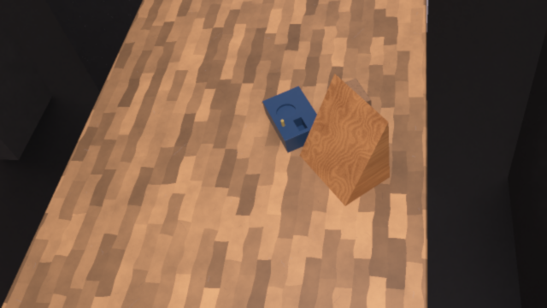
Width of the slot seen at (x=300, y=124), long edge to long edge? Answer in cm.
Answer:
1.5cm.
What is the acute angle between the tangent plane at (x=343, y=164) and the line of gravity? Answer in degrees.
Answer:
33 deg.
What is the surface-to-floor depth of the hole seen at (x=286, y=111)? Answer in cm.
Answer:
0.4cm.
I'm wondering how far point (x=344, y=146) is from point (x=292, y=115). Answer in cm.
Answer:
13.8cm.
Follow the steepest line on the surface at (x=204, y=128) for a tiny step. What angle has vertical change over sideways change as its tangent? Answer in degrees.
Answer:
0 deg.
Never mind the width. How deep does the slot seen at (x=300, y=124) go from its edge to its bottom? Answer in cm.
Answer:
2.0cm.
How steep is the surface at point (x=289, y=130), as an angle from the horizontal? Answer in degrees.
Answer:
0 deg.
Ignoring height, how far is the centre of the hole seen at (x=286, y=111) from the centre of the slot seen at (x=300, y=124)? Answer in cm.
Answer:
3.9cm.
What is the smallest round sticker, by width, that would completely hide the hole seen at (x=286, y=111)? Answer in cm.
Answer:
3.3cm.
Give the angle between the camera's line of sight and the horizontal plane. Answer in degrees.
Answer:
51 deg.
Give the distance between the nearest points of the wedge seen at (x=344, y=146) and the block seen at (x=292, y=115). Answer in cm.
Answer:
0.5cm.
